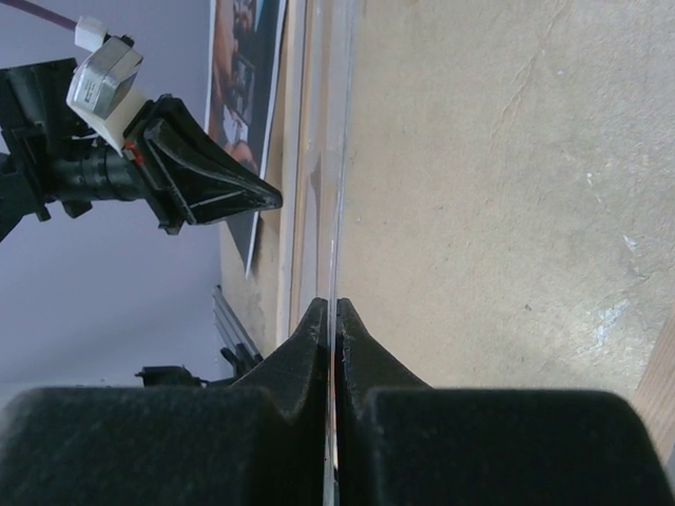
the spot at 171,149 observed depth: 35.2 cm.
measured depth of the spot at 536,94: 18.3 cm.
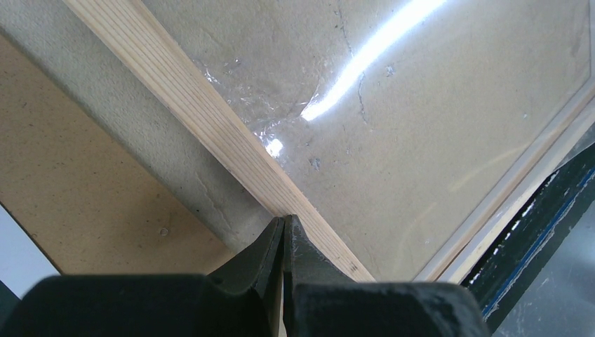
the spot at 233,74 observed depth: 13.6 cm.
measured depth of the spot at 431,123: 20.7 cm.
